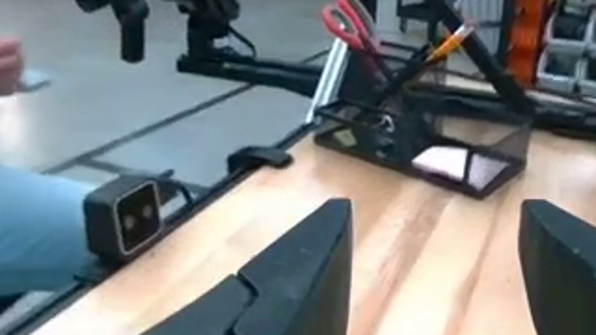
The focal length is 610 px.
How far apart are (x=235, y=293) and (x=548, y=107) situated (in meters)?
0.720

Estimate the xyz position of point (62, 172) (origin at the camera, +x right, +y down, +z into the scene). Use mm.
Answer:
(-933, 12, 2568)

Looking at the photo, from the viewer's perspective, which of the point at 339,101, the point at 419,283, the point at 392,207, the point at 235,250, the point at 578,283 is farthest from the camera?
the point at 339,101

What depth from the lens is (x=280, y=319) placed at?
67 millimetres

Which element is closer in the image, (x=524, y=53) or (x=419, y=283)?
(x=419, y=283)

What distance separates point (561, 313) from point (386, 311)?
0.322 metres

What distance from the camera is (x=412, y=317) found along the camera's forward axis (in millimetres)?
389

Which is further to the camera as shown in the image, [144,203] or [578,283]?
[144,203]

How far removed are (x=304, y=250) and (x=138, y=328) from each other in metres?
0.329

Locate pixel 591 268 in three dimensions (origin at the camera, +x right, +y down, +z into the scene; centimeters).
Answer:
(3.7, 1.3, 7.3)

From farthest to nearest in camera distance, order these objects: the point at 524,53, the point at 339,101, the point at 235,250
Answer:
the point at 524,53
the point at 339,101
the point at 235,250

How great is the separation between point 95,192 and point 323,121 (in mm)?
306

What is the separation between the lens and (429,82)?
64.7 centimetres

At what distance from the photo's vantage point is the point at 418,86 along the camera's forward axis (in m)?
0.649

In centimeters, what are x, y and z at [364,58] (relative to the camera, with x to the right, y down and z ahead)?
(7.8, -12.6, 68.7)

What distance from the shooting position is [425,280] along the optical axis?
1.403ft

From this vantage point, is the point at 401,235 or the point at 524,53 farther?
the point at 524,53

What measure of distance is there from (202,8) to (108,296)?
0.537 metres

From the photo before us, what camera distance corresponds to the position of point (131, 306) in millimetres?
408

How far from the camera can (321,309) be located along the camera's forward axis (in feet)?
0.264

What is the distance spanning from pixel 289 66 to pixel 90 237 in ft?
1.591

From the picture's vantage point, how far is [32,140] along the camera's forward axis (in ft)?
9.431

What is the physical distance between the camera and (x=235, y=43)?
3.069 feet
